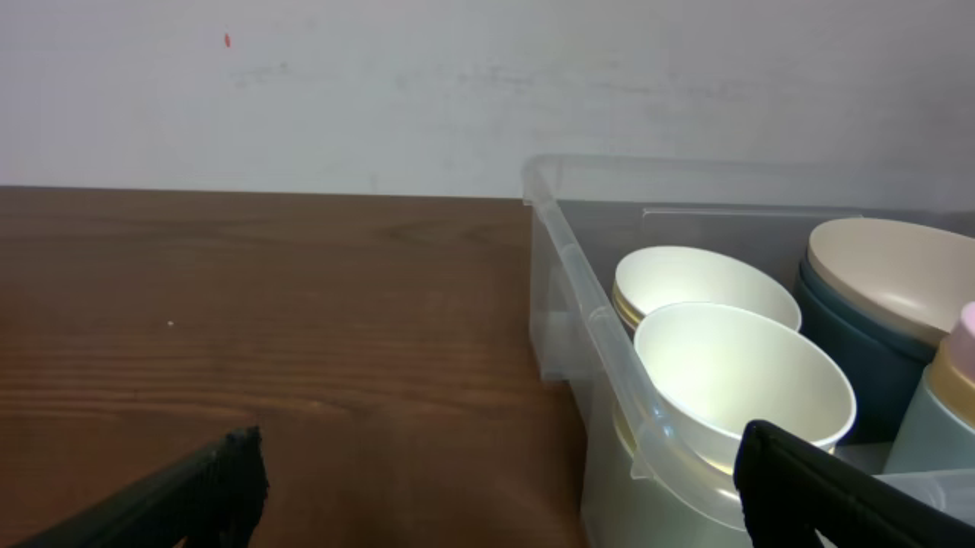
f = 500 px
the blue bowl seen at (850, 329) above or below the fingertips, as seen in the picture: Above.
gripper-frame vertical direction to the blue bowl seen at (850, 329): Down.
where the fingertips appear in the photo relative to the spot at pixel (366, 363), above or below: Below.
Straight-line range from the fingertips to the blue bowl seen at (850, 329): 29.6 cm.
